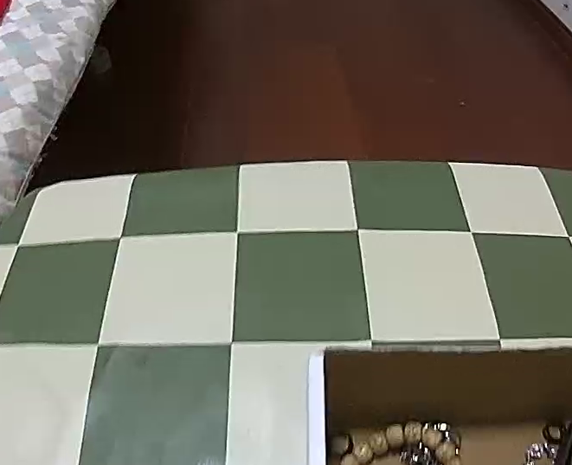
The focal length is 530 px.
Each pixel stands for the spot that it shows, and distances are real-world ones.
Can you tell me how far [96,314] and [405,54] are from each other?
1.294 meters

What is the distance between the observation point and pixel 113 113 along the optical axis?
1210 millimetres

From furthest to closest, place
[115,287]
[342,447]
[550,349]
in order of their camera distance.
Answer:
[115,287] > [342,447] > [550,349]

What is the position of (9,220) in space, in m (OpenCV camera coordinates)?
(-0.201, -0.016, 0.353)

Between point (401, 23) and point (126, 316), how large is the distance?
1.469 m

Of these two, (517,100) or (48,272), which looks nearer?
(48,272)

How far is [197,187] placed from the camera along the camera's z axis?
1.195 feet

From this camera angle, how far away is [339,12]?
1.560m

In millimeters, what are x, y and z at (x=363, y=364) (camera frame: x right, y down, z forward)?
(31, 51, 204)

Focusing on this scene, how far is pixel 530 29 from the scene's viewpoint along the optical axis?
1563mm

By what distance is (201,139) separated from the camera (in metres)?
1.128

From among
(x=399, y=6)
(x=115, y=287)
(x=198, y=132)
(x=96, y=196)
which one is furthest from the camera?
(x=399, y=6)

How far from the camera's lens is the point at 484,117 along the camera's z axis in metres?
1.196

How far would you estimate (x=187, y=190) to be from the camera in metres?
0.363

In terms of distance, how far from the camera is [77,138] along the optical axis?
1.152 meters

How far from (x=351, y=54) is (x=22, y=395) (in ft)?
4.238

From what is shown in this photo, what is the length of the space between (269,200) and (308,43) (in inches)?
46.28

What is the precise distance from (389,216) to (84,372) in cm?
21.2

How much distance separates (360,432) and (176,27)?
150.7 centimetres

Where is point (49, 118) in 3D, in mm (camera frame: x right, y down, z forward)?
(-240, -128, 508)

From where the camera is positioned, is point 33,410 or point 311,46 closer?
point 33,410

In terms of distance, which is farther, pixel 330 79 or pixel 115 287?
pixel 330 79

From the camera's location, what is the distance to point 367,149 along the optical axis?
1.100m
